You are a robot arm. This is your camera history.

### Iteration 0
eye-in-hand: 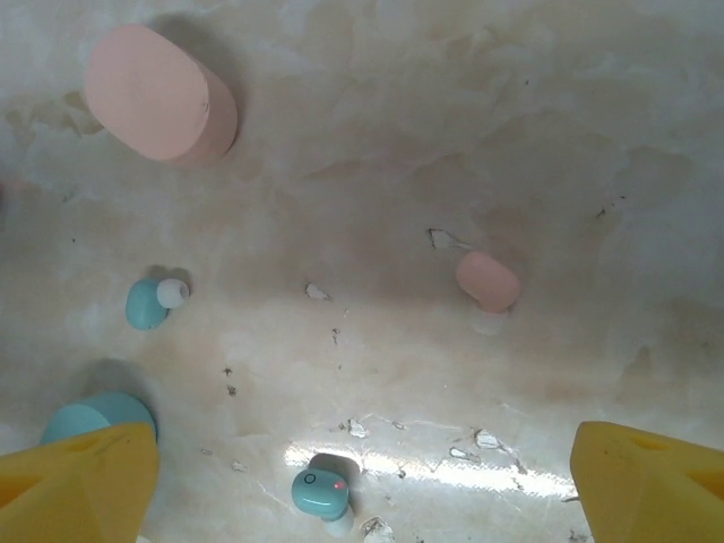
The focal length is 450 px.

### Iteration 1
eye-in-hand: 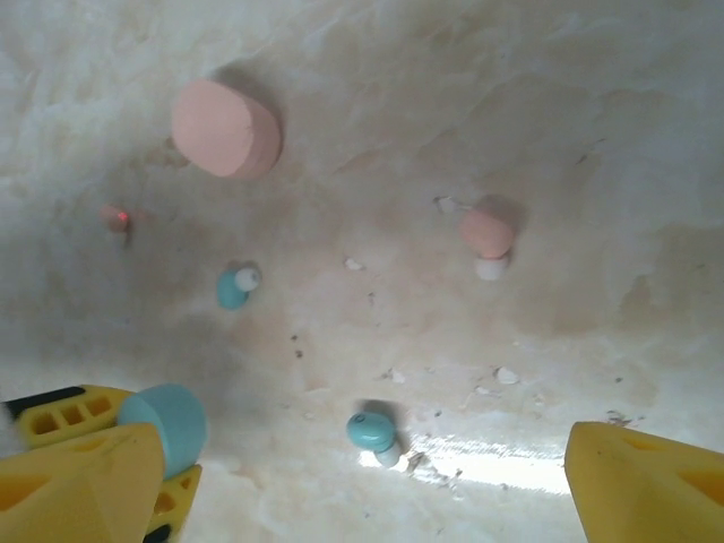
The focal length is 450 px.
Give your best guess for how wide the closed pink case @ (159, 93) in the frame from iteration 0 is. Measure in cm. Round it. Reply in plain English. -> Side to side, the width of the closed pink case @ (159, 93) in the frame from iteration 0 is about 4 cm.
